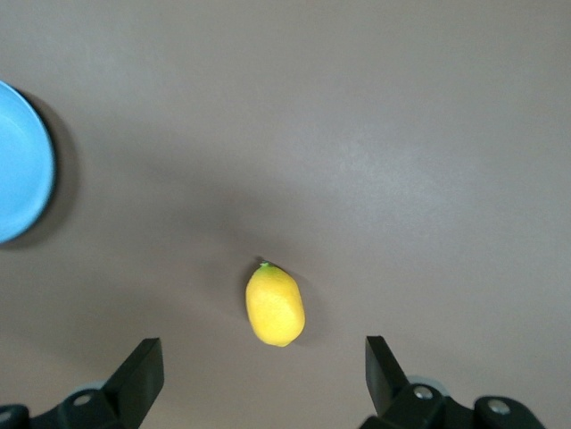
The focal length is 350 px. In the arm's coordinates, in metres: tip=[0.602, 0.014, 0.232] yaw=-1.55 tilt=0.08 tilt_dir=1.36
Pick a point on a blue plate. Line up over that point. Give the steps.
Blue plate: pixel (27, 151)
Spot straight below the gripper: (292, 248)
Error right in the image ~ -0.307 m
Error up in the image ~ 0.114 m
Image right, in the arm's axes = (cos(yaw), sin(yaw)) = (cos(-1.55), sin(-1.55)) = (0.021, -1.000)
Image up, in the arm's axes = (-sin(yaw), cos(yaw)) = (1.000, 0.021)
Move = error right * image right + error up * image up = -0.307 * (0.021, -1.000) + 0.114 * (1.000, 0.021) = (0.108, 0.309) m
Goal = tip + move = (0.602, 0.014) + (0.108, 0.309) = (0.710, 0.323) m
Length of the move = sqrt(0.108**2 + 0.309**2) = 0.327 m
Lined up already (within 0.02 m)? 0.327 >= 0.02, so no
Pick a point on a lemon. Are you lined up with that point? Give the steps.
Lemon: pixel (274, 306)
Spot straight below the gripper: (292, 248)
Error right in the image ~ -0.017 m
Error up in the image ~ -0.052 m
Image right, in the arm's axes = (cos(yaw), sin(yaw)) = (cos(-1.55), sin(-1.55)) = (0.021, -1.000)
Image up, in the arm's axes = (-sin(yaw), cos(yaw)) = (1.000, 0.021)
Move = error right * image right + error up * image up = -0.017 * (0.021, -1.000) + (-0.052) * (1.000, 0.021) = (-0.052, 0.016) m
Goal = tip + move = (0.602, 0.014) + (-0.052, 0.016) = (0.550, 0.030) m
Length of the move = sqrt((-0.052)**2 + 0.016**2) = 0.054 m
Lined up (within 0.02 m)? 0.054 >= 0.02, so no
